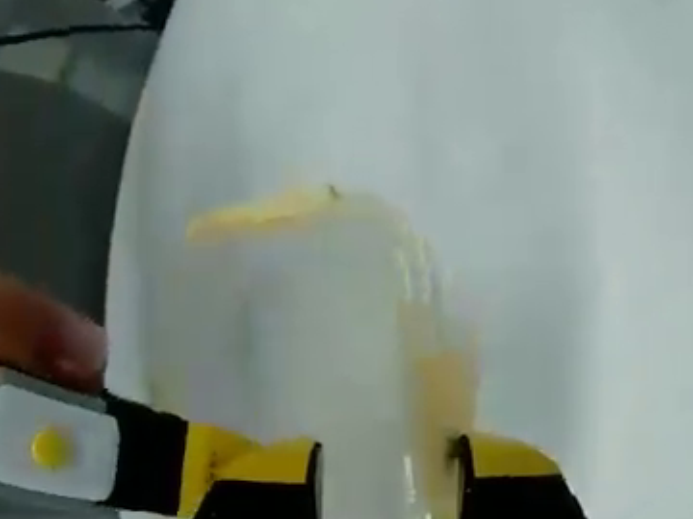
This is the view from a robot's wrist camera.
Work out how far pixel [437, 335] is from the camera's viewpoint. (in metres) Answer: 0.188 m
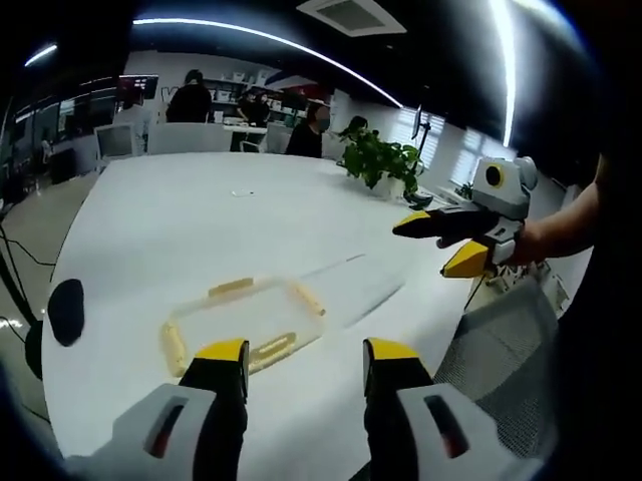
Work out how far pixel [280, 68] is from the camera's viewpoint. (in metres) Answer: 4.327 m
